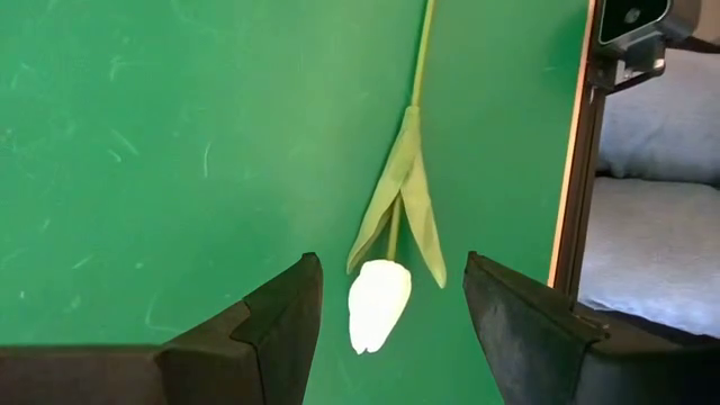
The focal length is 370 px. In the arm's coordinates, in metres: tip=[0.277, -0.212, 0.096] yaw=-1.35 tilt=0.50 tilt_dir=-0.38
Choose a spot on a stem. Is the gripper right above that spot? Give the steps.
Stem: pixel (398, 200)
Where the gripper would land: (330, 250)
Gap right in the picture ~ 0.035 m
Gap up in the picture ~ 0.026 m
Picture right, in the arm's axes = (cos(yaw), sin(yaw)) = (cos(-1.35), sin(-1.35)) = (0.219, -0.976)
Picture up, in the arm's axes = (-sin(yaw), cos(yaw)) = (0.976, 0.219)
Move = gap right * picture right + gap up * picture up = 0.035 * (0.219, -0.976) + 0.026 * (0.976, 0.219) = (0.033, -0.028) m
New position = tip + move = (0.277, -0.212) + (0.033, -0.028) = (0.310, -0.240) m
Length of the move = sqrt(0.033**2 + (-0.028)**2) = 0.043 m
Lined up (within 0.02 m)? 0.043 >= 0.02, so no
